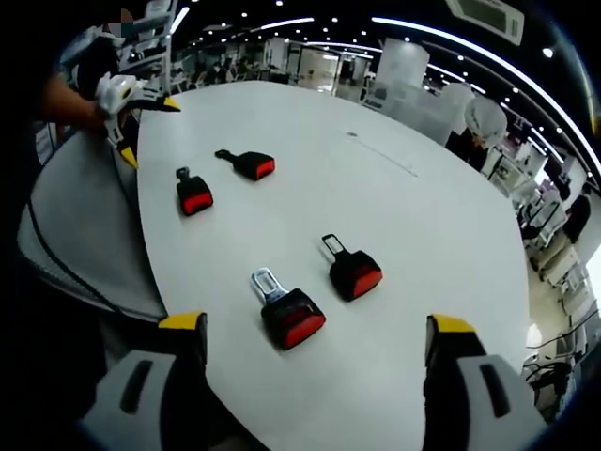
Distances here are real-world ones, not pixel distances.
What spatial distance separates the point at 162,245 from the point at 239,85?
1640mm

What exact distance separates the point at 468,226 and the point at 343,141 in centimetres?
40.7

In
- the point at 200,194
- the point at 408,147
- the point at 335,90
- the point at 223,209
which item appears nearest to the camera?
the point at 200,194

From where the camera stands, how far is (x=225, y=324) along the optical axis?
17.4 centimetres

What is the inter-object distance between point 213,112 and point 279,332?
827 mm

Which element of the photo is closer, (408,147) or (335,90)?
(408,147)

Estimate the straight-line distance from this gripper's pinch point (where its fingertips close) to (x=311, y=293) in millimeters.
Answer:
88

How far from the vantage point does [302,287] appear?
0.710ft

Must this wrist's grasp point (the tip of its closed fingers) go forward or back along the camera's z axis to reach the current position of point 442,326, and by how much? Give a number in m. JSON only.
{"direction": "back", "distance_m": 0.049}

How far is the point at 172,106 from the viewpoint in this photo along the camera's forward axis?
0.920 feet

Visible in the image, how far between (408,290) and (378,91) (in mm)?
3117

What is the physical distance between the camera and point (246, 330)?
6.86 inches

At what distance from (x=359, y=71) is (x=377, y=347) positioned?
6.098 meters

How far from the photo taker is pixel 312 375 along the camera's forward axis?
152mm

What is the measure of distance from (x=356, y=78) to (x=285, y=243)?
19.602 ft

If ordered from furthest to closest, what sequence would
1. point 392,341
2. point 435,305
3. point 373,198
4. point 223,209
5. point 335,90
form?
point 335,90
point 373,198
point 223,209
point 435,305
point 392,341

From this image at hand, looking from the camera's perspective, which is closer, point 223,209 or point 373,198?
point 223,209

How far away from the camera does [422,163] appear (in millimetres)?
540

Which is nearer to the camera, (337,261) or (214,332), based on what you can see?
(214,332)

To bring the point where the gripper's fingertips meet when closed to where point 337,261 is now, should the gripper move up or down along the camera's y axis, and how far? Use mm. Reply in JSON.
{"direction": "up", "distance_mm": 26}

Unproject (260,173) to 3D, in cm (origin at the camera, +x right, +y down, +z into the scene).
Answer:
(-8.0, -9.9, 32.9)

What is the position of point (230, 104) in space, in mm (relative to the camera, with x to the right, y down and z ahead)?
(-349, -573, 728)

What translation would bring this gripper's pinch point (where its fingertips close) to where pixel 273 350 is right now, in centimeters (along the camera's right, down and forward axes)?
(-3.6, 5.5, 3.9)

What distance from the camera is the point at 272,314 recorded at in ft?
0.556

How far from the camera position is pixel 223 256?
227 millimetres

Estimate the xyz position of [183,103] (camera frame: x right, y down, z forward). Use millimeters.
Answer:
(-704, -722, 800)

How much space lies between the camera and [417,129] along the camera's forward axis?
3.004 feet
